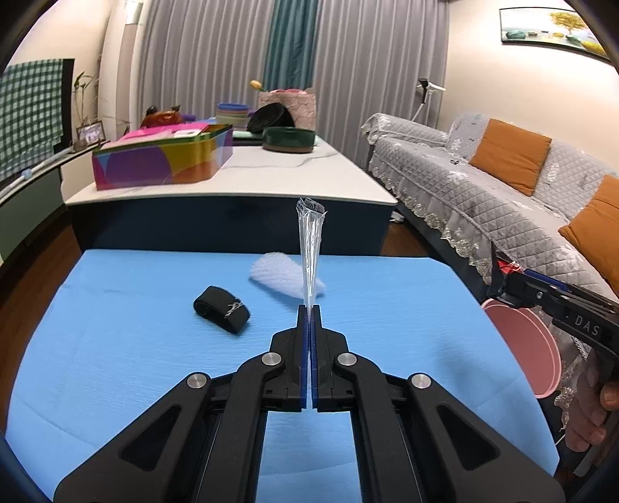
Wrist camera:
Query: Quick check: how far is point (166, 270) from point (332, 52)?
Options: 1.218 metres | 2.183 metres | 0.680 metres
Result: 2.183 metres
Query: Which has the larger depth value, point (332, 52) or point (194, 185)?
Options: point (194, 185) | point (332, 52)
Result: point (332, 52)
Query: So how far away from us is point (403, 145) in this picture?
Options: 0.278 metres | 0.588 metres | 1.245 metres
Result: 1.245 metres
